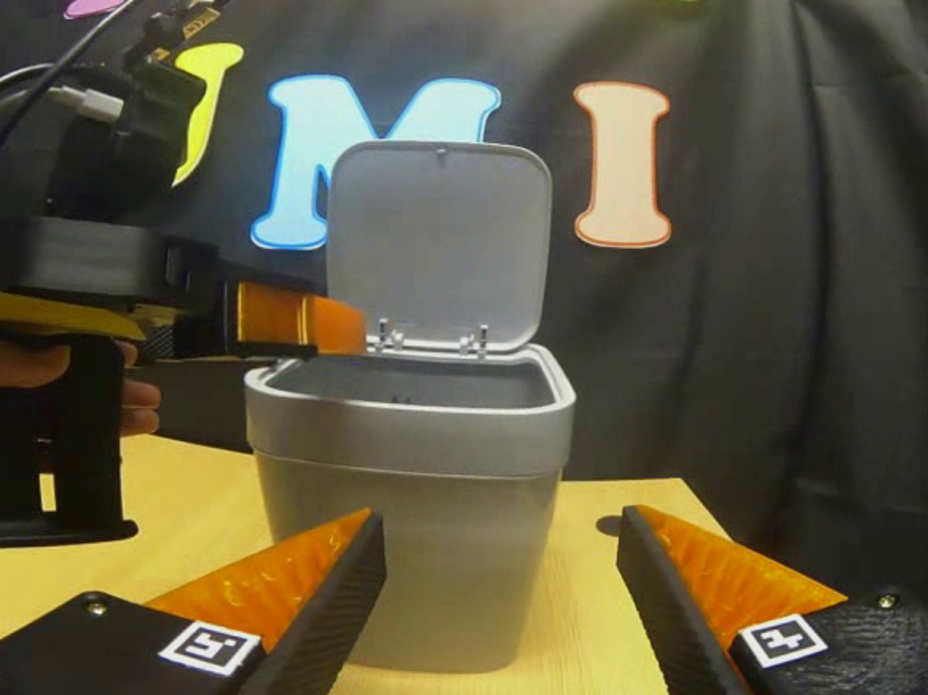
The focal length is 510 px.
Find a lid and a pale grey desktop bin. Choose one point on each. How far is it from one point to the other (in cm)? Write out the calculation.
Lid: at (434, 204), depth ≈ 42.7 cm
Pale grey desktop bin: at (413, 427), depth ≈ 25.6 cm
Offset in the image plane ≈ 17.0 cm
Depth offset = 42.7 - 25.6 = 17.1 cm
Straight-line distance = √(offset in the image plane² + depth offset²) = √(17.0² + 17.1²) = 24.1 cm
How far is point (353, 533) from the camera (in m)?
0.126
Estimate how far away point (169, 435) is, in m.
0.673
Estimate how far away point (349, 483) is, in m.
0.261
